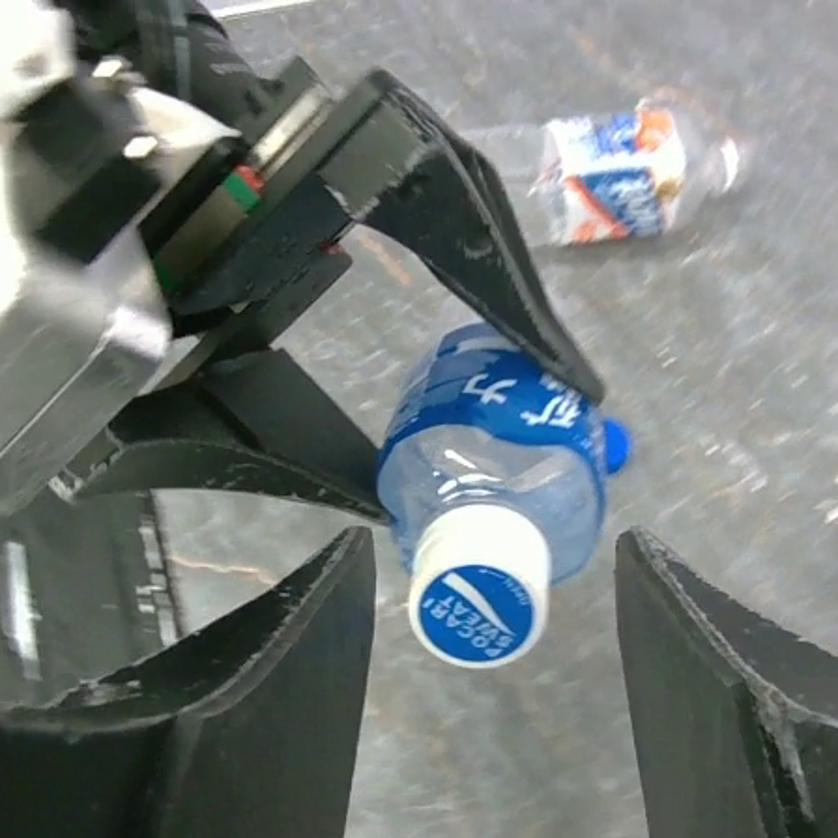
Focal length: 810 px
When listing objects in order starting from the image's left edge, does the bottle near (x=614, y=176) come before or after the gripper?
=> After.
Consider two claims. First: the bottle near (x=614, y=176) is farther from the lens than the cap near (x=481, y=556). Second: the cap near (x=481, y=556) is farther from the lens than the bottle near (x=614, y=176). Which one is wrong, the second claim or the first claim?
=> The second claim.
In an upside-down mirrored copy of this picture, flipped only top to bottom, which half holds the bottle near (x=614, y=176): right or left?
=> Right.
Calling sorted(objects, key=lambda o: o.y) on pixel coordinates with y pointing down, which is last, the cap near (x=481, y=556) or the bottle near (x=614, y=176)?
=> The cap.
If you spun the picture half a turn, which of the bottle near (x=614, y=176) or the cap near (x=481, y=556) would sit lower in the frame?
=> The bottle.
